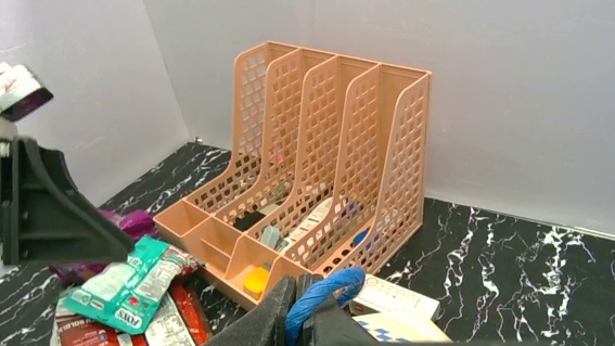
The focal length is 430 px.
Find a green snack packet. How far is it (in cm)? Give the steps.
Position in the image: (122, 297)
Opposite edges: (98, 320), (164, 242)
Size in pixels = √((164 − 98)² + (320 − 242)²) = 102 px
Physical size ≈ 14.4 cm
Depth = focal length × physical size ÷ size in pixels = 430 × 14.4 ÷ 102 = 60.7 cm
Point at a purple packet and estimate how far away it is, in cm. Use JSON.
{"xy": [137, 223], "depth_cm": 70.2}
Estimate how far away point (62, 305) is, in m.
0.593
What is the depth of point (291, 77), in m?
0.708
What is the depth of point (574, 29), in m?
0.565
